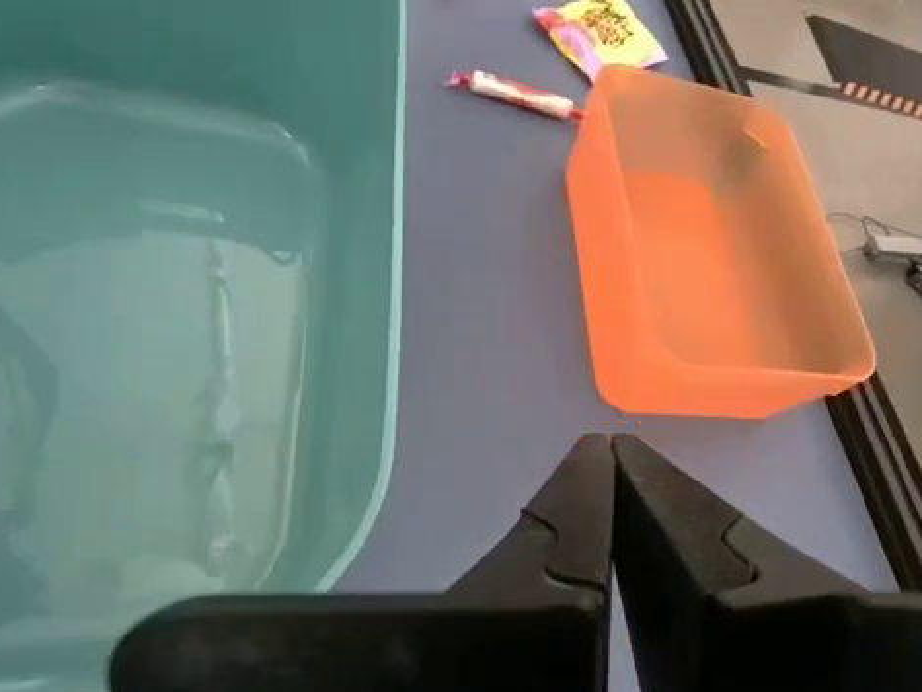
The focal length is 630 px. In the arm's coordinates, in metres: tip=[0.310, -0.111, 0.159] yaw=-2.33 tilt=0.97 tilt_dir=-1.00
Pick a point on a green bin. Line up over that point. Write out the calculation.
Green bin: pixel (158, 334)
Spot straight below the gripper: (435, 621)
Gap right in the image ≈ -0.123 m
Gap up in the image ≈ 0.097 m
Image right, in the arm's axes = (cos(yaw), sin(yaw)) = (cos(-2.33), sin(-2.33)) = (-0.688, -0.725)
Image up, in the arm's axes = (-sin(yaw), cos(yaw)) = (0.725, -0.688)
Move = gap right * image right + gap up * image up = -0.123 * (-0.688, -0.725) + 0.097 * (0.725, -0.688) = (0.155, 0.022) m
Target = tip + move = (0.310, -0.111) + (0.155, 0.022) = (0.465, -0.089) m
Distance to move = sqrt(0.155^2 + 0.022^2) = 0.157 m
Lined up already (within 0.02 m)? 0.157 >= 0.02, so no
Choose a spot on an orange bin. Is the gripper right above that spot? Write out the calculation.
Orange bin: pixel (704, 254)
Spot straight below the gripper: (435, 621)
Gap right in the image ≈ 0.143 m
Gap up in the image ≈ 0.220 m
Image right, in the arm's axes = (cos(yaw), sin(yaw)) = (cos(-2.33), sin(-2.33)) = (-0.688, -0.725)
Image up, in the arm's axes = (-sin(yaw), cos(yaw)) = (0.725, -0.688)
Move = gap right * image right + gap up * image up = 0.143 * (-0.688, -0.725) + 0.220 * (0.725, -0.688) = (0.061, -0.255) m
Target = tip + move = (0.310, -0.111) + (0.061, -0.255) = (0.371, -0.366) m
Distance to move = sqrt(0.061^2 + (-0.255)^2) = 0.262 m
Lined up (within 0.02 m)? 0.262 >= 0.02, so no
